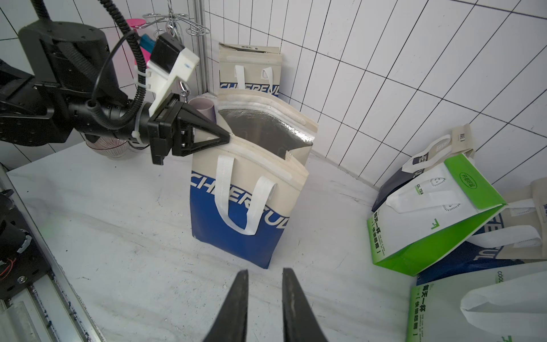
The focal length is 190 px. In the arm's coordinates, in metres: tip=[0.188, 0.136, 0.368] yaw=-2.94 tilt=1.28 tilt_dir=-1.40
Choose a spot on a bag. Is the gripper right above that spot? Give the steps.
Bag: at (246, 201)
Going straight down, the gripper lands: below the picture
Error right in the picture ~ -0.017 m
Error up in the picture ~ 0.170 m
Picture right, in the arm's axes = (cos(yaw), sin(yaw)) = (cos(-2.94), sin(-2.94)) = (-0.980, -0.200)
Picture up, in the arm's axes = (-sin(yaw), cos(yaw)) = (0.200, -0.980)
Move = error right * picture right + error up * picture up = -0.017 * (-0.980, -0.200) + 0.170 * (0.200, -0.980) = (0.051, -0.163) m
Goal = tip + move = (0.188, 0.136) + (0.051, -0.163) = (0.239, -0.027) m
Length of the move = sqrt(0.051**2 + (-0.163)**2) = 0.171 m
Lined up (within 0.02 m)? 0.171 >= 0.02, so no
